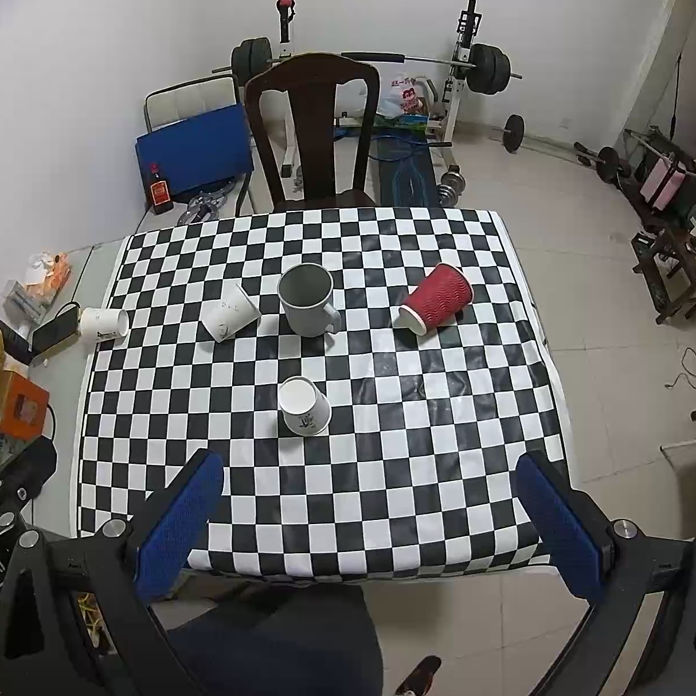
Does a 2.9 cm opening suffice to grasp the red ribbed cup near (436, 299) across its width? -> No
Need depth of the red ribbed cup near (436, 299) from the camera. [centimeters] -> That's 52.5 cm.
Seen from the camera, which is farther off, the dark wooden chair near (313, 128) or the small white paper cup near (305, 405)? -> I think the dark wooden chair.
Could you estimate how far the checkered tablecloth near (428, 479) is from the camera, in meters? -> The checkered tablecloth near (428, 479) sits about 0.471 m away.
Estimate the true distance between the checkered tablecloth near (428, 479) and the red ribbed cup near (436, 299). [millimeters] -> Best guess: 264 mm.
